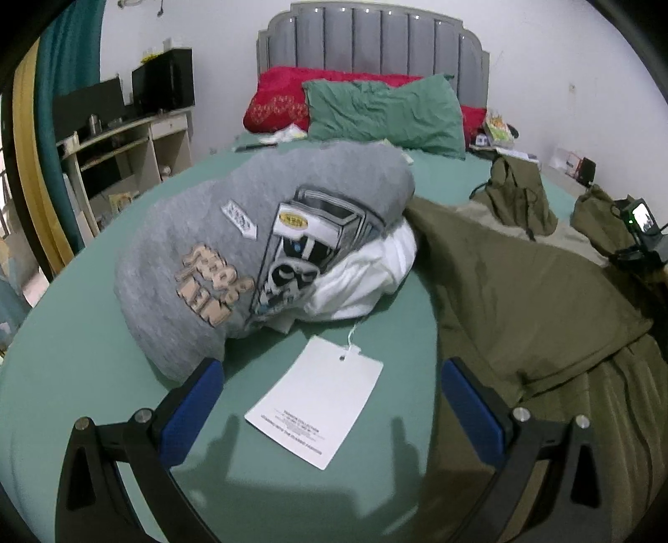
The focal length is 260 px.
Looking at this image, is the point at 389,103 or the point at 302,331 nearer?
the point at 302,331

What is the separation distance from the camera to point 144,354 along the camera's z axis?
0.625 ft

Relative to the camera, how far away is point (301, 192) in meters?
0.181

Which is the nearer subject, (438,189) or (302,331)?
(302,331)

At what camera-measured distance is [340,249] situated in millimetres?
193

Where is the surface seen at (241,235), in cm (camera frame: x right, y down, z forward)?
(-5.8, -3.2, 15.6)

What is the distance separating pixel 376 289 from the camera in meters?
0.213

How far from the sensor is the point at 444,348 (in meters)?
0.193

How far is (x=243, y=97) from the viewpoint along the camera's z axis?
1.291 metres

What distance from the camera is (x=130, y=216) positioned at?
41.1cm

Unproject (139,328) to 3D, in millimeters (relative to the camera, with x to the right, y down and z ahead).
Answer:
(-126, 28, 132)

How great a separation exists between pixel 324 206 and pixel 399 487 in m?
0.201

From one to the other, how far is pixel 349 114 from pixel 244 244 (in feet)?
3.235

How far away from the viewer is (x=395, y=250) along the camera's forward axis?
23.3 centimetres

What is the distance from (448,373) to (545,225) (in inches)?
19.09

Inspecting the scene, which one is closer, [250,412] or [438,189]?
[250,412]

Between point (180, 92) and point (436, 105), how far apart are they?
1.450m
